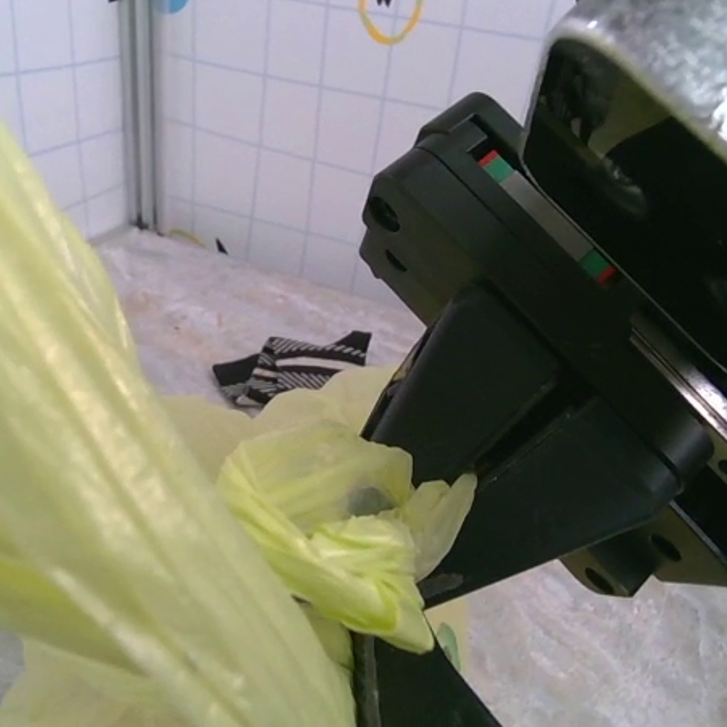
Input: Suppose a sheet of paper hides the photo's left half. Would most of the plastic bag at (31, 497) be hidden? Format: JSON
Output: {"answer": "yes"}
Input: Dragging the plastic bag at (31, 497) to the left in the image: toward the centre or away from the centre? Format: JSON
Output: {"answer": "away from the centre"}
